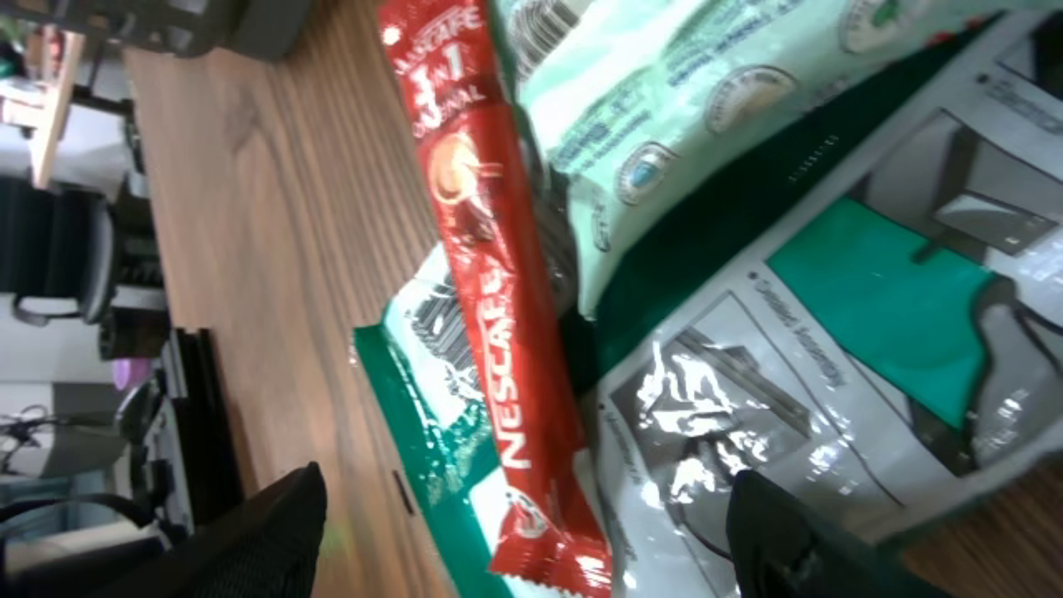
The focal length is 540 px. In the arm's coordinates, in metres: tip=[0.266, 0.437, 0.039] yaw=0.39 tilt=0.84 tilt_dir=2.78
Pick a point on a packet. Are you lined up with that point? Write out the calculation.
Packet: pixel (552, 550)
Where the gripper would land if lowered vertically: (623, 465)
Gap right in the picture ≈ -0.013 m
Gap up in the picture ≈ -0.019 m
Picture right, in the arm's axes = (cos(yaw), sin(yaw)) = (cos(0.39), sin(0.39)) = (0.925, 0.380)
Picture up, in the arm's axes = (-sin(yaw), cos(yaw)) = (-0.380, 0.925)
Move = gap right × picture right + gap up × picture up = -0.013 × (0.925, 0.380) + (-0.019) × (-0.380, 0.925) = (-0.005, -0.023) m
Goal = tip + move = (0.266, 0.437) + (-0.005, -0.023) = (0.261, 0.414) m
Length of the move = √((-0.005)² + (-0.023)²) = 0.024 m
Lined up (within 0.02 m)? 0.024 ≥ 0.02, so no
